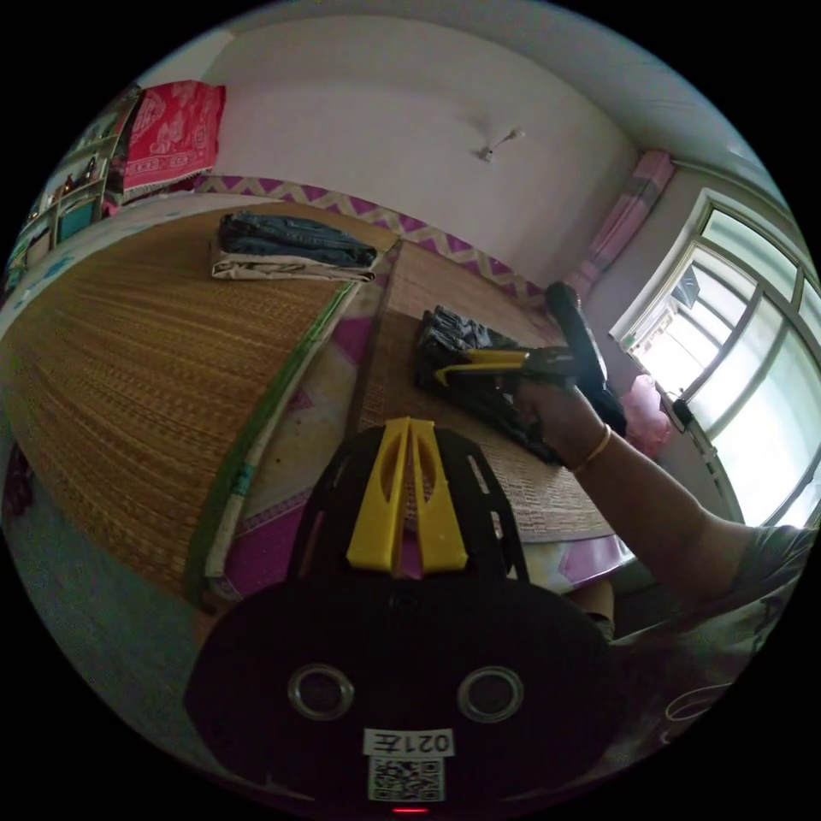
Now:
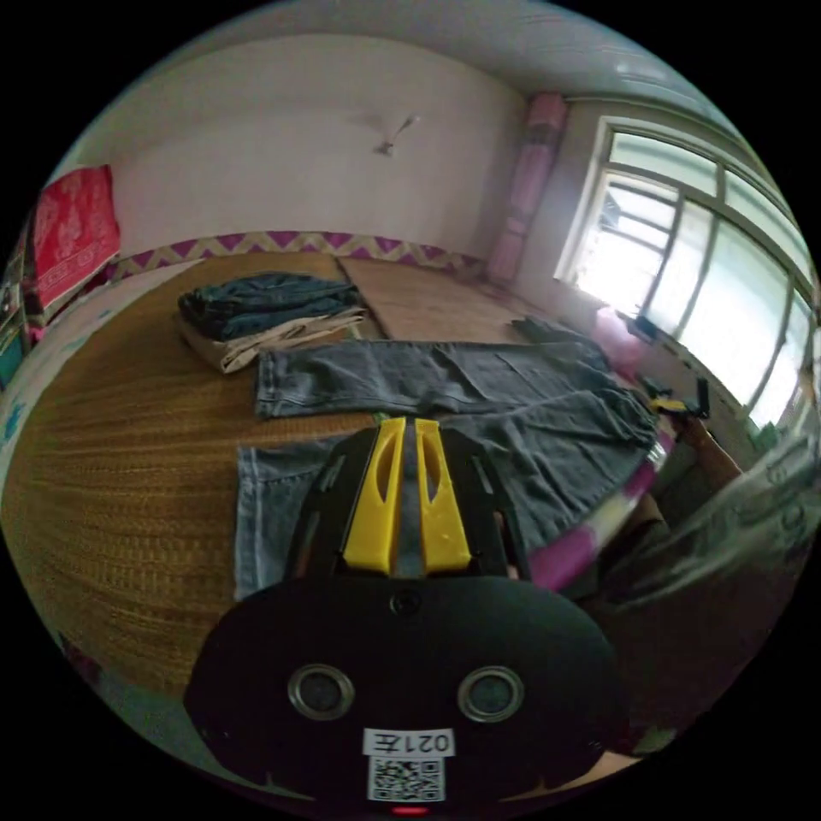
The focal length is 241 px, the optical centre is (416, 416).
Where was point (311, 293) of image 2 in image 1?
[326, 241]
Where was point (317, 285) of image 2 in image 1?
[339, 238]
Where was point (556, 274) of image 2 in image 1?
[612, 331]
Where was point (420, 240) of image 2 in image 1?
[490, 252]
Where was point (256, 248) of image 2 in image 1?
[334, 208]
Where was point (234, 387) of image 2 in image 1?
[218, 289]
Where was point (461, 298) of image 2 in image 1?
[499, 312]
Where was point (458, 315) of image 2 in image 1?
[481, 320]
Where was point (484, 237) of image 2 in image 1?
[555, 272]
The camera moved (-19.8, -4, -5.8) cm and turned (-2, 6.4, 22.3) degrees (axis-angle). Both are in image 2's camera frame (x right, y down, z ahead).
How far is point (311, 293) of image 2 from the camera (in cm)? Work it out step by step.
Match in image 1: (326, 241)
Lens distortion: too large to triangulate
Estimated depth ≈ 53.0 cm
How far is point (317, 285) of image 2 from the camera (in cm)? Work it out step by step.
Match in image 1: (339, 238)
Lens distortion: too large to triangulate
Estimated depth ≈ 56.4 cm
